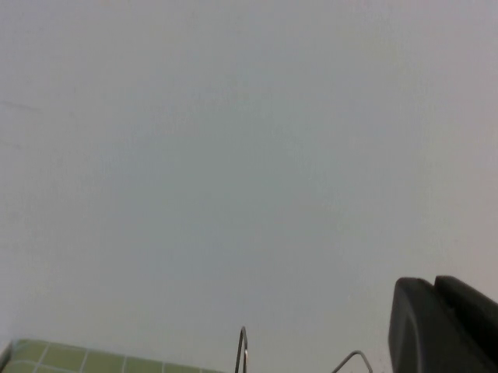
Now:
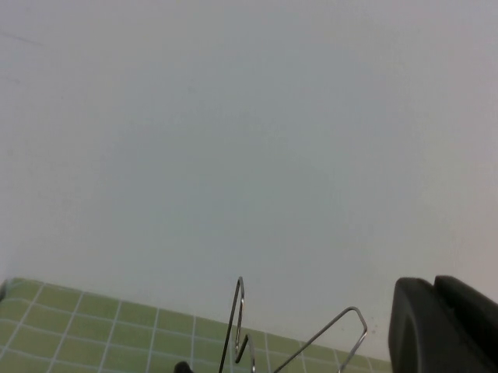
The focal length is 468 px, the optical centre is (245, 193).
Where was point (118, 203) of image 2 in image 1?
[120, 259]
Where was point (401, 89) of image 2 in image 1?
[384, 136]
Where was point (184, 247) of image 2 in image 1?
[186, 299]
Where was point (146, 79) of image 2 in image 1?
[143, 140]
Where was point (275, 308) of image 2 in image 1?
[280, 356]
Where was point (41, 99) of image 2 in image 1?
[43, 165]
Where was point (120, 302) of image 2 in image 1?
[125, 358]
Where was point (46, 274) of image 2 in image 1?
[51, 334]
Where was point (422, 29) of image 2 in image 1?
[400, 80]
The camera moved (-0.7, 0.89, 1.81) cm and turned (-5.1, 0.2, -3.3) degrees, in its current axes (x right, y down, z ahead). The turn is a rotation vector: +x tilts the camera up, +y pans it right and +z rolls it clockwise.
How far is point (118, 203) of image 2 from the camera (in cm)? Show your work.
Same point in image 1: (120, 259)
Lens distortion: small
With the camera's turn undone = (120, 259) rotated by (5.1, -0.2, 3.3) degrees = (117, 210)
Parallax in y = 210 - 203 = 7 px, too small to triangulate
Estimated depth ~ 57.2 cm
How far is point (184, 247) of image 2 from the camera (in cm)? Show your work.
Same point in image 1: (186, 299)
Lens distortion: small
With the camera's turn undone = (186, 299) rotated by (5.1, -0.2, 3.3) degrees = (181, 252)
Parallax in y = 252 - 247 = 5 px, too small to triangulate
Estimated depth ~ 59.8 cm
